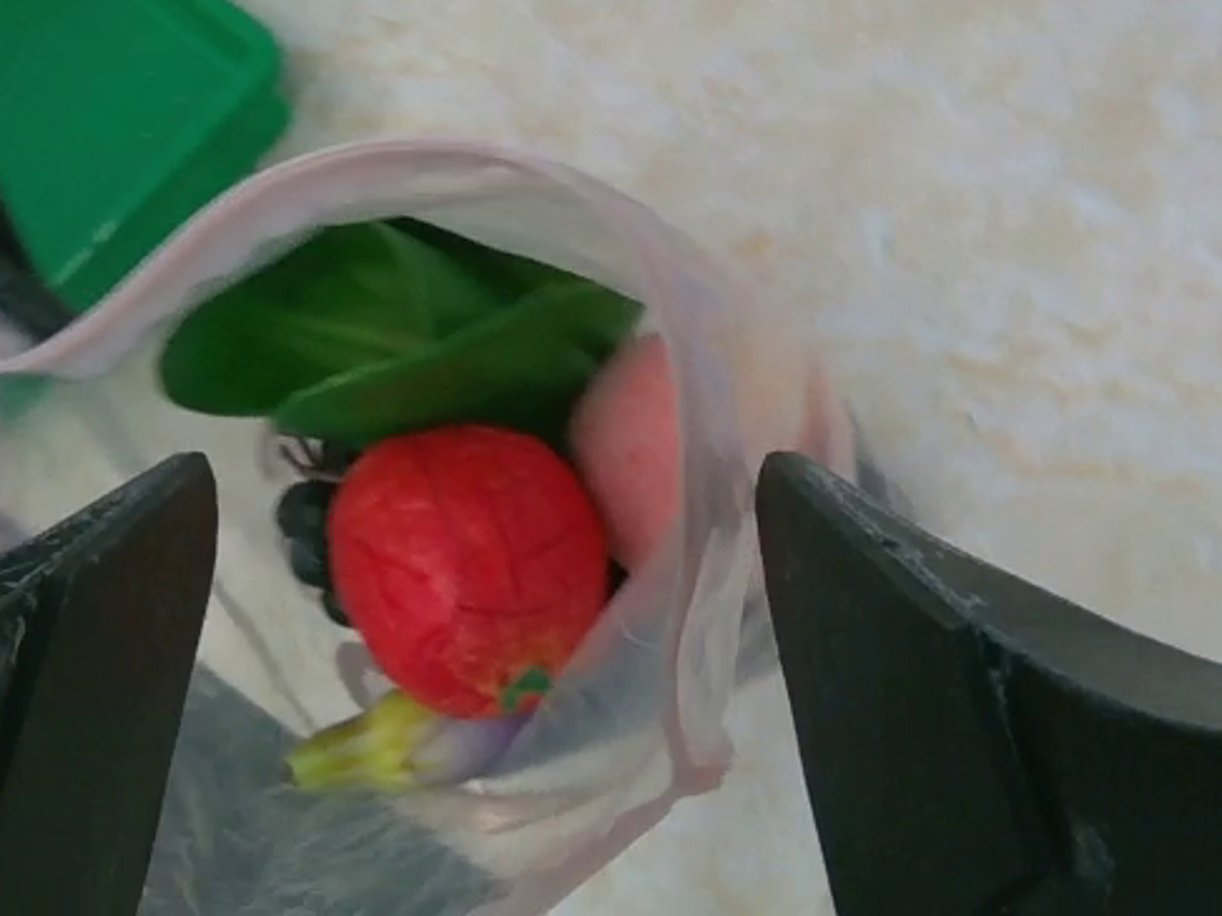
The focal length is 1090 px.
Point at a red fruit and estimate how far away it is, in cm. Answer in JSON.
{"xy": [465, 528], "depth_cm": 26.3}
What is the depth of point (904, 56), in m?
0.492
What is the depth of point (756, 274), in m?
0.472
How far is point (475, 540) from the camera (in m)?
0.262
